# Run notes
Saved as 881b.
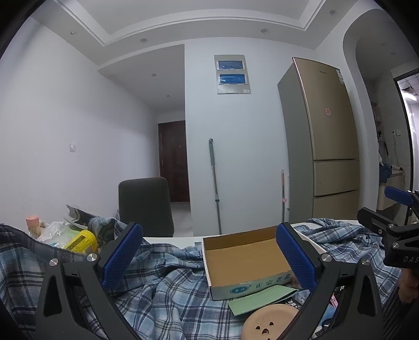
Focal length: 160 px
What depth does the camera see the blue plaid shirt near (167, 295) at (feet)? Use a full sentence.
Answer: Measured from the camera, the blue plaid shirt near (167, 295) is 0.7 ft away.
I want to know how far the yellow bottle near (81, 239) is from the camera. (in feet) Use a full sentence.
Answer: The distance between the lens and the yellow bottle near (81, 239) is 0.7 ft.
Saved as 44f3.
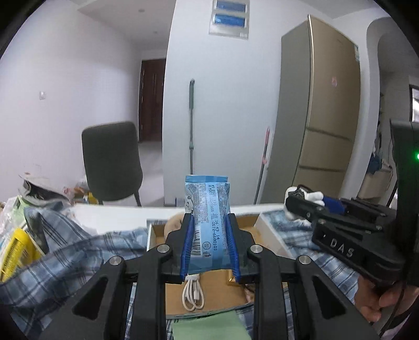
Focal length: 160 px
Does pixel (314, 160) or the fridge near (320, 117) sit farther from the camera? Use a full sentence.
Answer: Of pixel (314, 160) and the fridge near (320, 117), the more remote from the camera is pixel (314, 160).
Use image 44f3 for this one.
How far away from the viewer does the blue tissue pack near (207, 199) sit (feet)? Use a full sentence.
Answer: The camera is separated from the blue tissue pack near (207, 199) by 0.4 ft.
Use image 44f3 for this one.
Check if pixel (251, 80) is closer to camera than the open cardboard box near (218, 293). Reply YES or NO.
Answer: NO.
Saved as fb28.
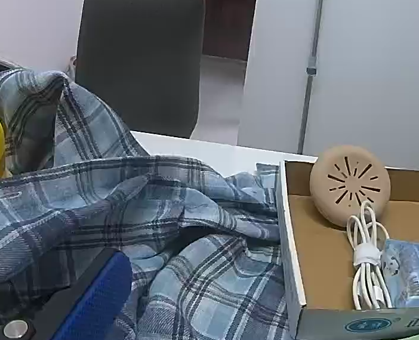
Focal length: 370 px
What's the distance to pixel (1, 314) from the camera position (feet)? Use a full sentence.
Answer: Looking through the camera, pixel (1, 314) is about 0.7 ft away.
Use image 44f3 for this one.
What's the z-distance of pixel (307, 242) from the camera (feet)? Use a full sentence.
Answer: Relative to the camera, pixel (307, 242) sits at a depth of 1.0 ft.
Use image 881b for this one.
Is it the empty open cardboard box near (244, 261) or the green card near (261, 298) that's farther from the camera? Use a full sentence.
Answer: Depth comparison of the empty open cardboard box near (244, 261) and the green card near (261, 298): the farther is the empty open cardboard box.
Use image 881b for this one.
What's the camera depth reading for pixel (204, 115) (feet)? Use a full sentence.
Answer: The camera is separated from pixel (204, 115) by 4.7 ft.
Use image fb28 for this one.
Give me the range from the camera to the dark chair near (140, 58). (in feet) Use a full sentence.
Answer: The dark chair near (140, 58) lies at roughly 3.2 ft from the camera.
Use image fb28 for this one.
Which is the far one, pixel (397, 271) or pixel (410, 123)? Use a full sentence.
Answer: Given pixel (397, 271) and pixel (410, 123), the farther one from the lens is pixel (410, 123).
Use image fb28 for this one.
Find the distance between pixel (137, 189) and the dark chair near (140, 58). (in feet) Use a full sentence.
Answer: The straight-line distance between pixel (137, 189) and the dark chair near (140, 58) is 2.6 ft.
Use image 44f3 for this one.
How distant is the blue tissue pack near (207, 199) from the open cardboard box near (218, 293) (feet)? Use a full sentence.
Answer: The segment joining the open cardboard box near (218, 293) and the blue tissue pack near (207, 199) has a length of 0.6 ft.
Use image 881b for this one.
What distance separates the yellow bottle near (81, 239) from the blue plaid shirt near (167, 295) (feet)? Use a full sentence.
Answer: A straight line from the yellow bottle near (81, 239) to the blue plaid shirt near (167, 295) would be 0.6 ft long.
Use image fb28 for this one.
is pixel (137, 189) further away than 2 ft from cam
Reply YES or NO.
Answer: NO.
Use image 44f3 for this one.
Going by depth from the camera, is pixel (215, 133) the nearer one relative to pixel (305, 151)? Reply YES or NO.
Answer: NO.
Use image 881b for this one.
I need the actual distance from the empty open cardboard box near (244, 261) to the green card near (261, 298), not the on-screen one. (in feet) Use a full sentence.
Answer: The Euclidean distance from the empty open cardboard box near (244, 261) to the green card near (261, 298) measures 0.5 ft.
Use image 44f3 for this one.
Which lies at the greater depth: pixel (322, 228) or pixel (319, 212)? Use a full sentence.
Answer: In terms of distance to the camera, between pixel (322, 228) and pixel (319, 212) the larger belongs to pixel (319, 212).
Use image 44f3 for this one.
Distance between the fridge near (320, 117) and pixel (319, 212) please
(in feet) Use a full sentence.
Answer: distance from the fridge near (320, 117) to pixel (319, 212) is roughly 3.1 ft
